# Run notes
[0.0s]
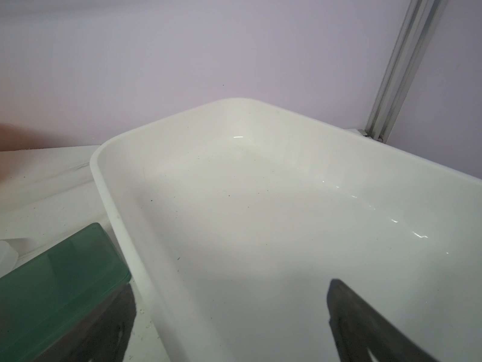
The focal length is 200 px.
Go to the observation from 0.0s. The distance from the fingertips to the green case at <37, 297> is 0.195 metres.
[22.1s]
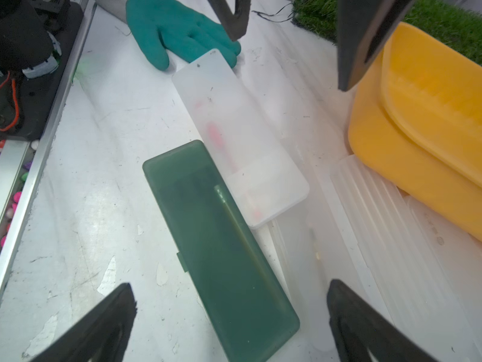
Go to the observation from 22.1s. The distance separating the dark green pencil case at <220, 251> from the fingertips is 0.098 metres.
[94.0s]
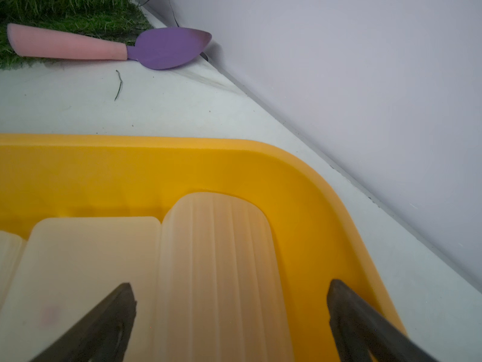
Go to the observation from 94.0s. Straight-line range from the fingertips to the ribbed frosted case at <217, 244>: 0.040 metres.
